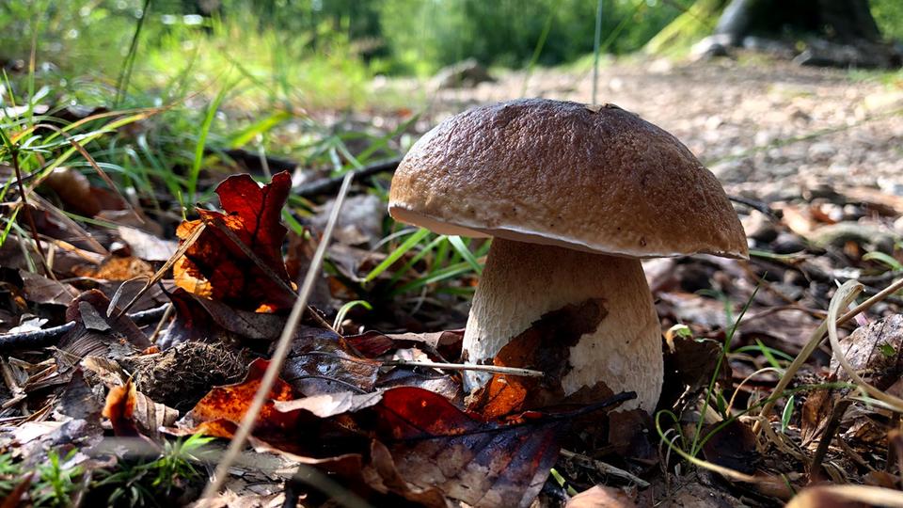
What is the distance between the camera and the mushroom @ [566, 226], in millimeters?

269mm

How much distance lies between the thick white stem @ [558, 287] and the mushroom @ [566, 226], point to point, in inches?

2.0in

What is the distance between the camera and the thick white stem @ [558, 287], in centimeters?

31.3cm

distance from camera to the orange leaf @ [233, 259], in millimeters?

321mm

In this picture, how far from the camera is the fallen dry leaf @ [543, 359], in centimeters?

30.8cm

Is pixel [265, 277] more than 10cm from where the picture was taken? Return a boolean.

True

